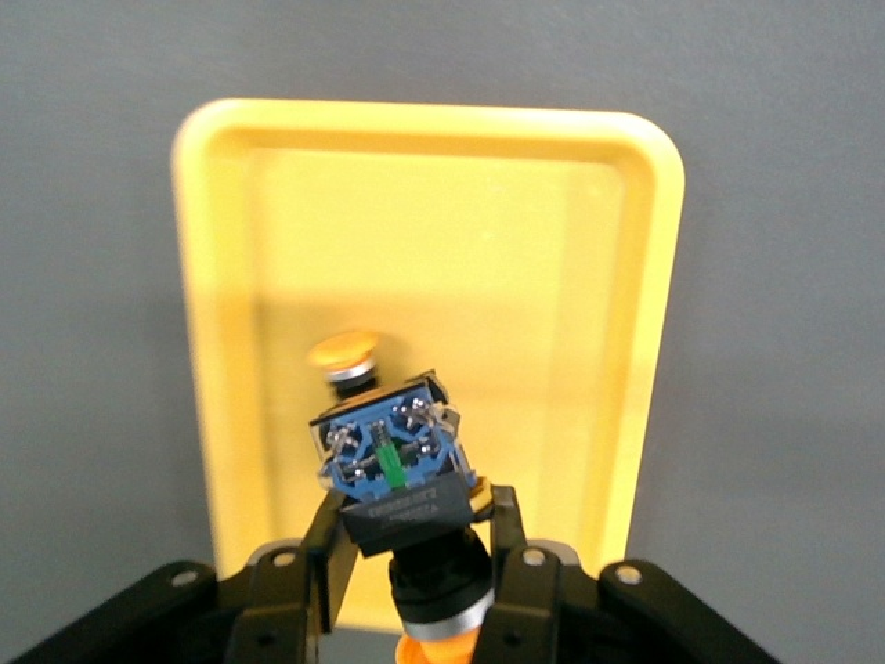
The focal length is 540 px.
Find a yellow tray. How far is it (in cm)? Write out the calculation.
Location: (499, 241)
Opposite edges: (191, 337), (660, 334)
Size in pixels = √((660 - 191)² + (337 - 334)²) = 469 px
Actual size ≈ 26.6 cm
Distance = focal length × actual size / size in pixels = 540 × 26.6 / 469 = 30.6 cm
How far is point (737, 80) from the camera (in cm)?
27.5
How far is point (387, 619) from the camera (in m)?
0.368
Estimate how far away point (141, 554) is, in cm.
40.6
